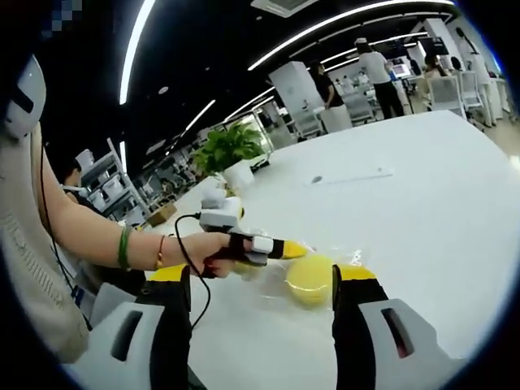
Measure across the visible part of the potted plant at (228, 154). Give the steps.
Physical span ≈ 27.2 cm
Edge pixels: (220, 172), (244, 124)
Apparent span = √((244 - 220)² + (172 - 124)²) = 54 px
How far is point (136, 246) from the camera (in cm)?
19.9
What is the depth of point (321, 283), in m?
0.195
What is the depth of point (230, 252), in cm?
24.9
